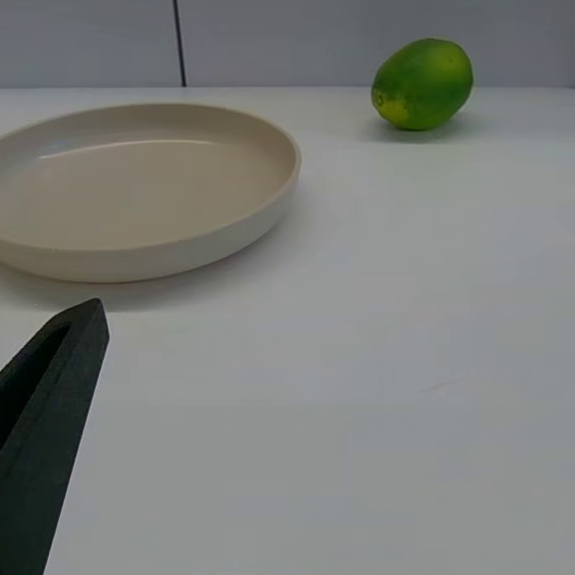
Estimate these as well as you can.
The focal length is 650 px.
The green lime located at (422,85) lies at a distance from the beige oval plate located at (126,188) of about 8.6 inches.
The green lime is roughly 2.9 inches across.
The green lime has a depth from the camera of 17.9 inches.
